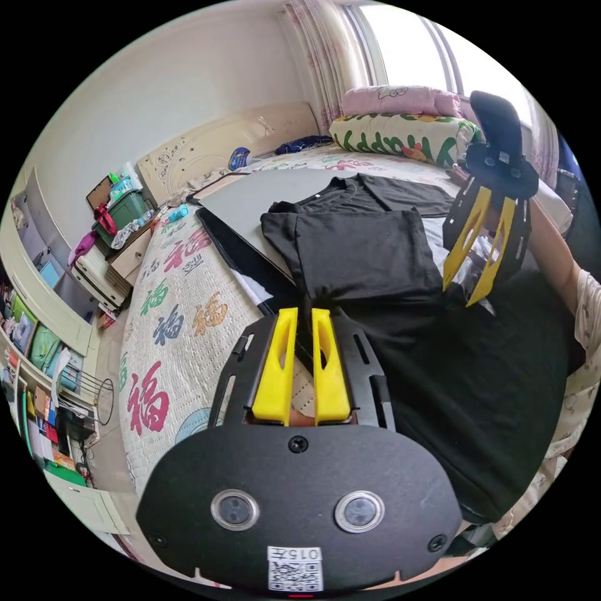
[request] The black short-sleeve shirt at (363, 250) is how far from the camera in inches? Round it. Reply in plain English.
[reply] About 13 inches.
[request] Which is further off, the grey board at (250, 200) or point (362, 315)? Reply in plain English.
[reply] The grey board at (250, 200), it's more distant.
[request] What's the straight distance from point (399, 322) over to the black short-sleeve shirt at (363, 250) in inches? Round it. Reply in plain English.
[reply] It's about 6 inches.
